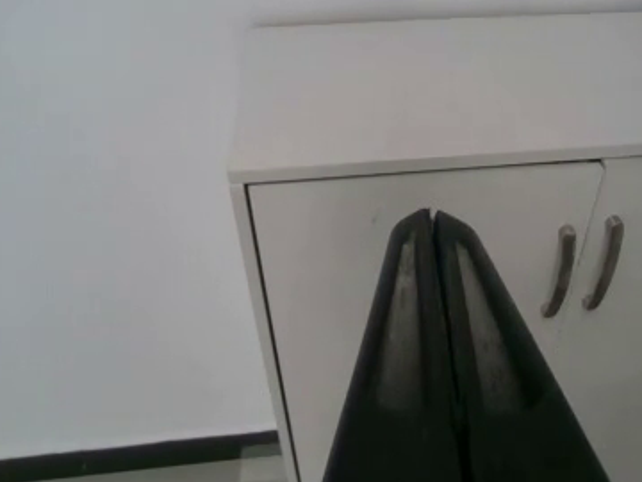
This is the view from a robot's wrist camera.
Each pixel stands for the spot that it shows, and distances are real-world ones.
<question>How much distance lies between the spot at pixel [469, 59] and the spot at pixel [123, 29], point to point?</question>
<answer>33.6 cm.</answer>
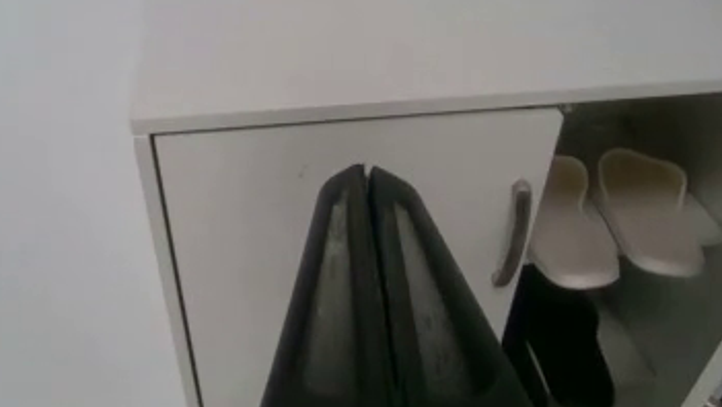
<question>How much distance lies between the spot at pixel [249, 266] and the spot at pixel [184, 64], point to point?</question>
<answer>12.9 cm.</answer>
